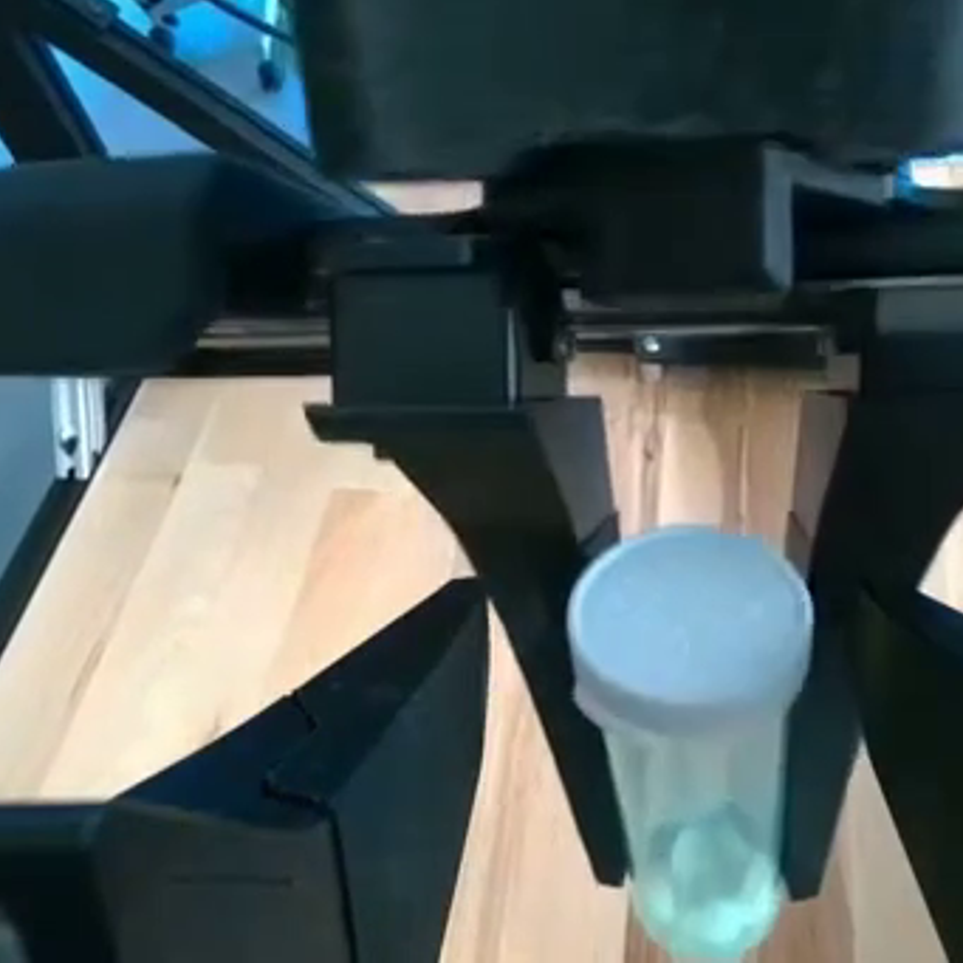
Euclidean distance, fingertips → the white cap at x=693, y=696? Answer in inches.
0.6 inches

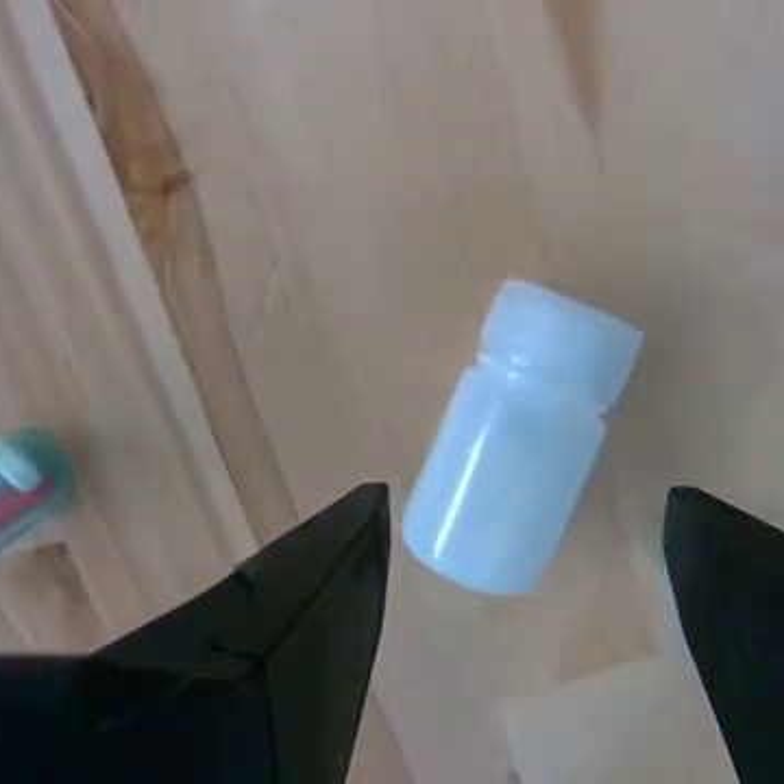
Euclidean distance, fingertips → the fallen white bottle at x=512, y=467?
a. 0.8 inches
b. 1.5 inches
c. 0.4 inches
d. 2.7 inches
b

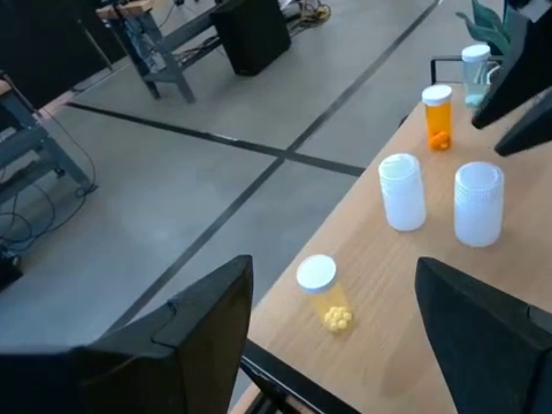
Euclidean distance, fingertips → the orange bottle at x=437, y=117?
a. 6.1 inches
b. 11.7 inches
b

